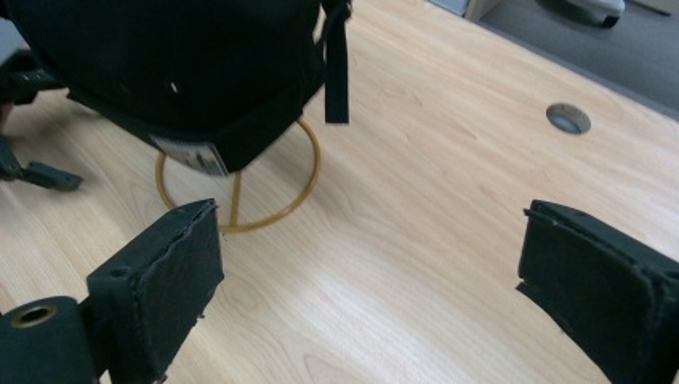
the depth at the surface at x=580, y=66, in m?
Roughly 1.409 metres.
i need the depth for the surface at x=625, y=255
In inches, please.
2.5 inches, roughly.
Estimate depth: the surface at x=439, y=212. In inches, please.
Its depth is about 12.7 inches.
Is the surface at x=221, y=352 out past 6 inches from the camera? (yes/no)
yes
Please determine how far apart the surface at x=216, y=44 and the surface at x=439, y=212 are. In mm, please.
About 243 millimetres apart.
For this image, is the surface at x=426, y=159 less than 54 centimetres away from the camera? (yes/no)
yes
